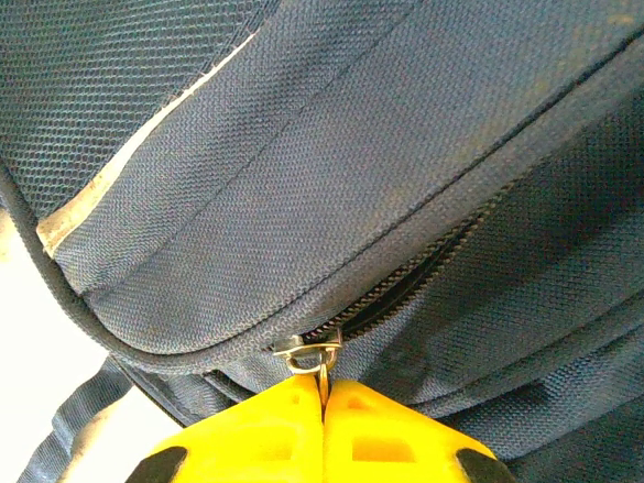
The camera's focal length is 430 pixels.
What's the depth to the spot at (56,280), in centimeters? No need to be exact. 10 cm.
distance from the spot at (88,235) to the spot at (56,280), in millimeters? 14 mm.
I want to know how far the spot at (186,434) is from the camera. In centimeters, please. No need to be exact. 7 cm.
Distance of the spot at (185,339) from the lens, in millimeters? 91 mm.
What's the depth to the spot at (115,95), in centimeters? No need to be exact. 10 cm.
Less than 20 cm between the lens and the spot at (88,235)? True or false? True.
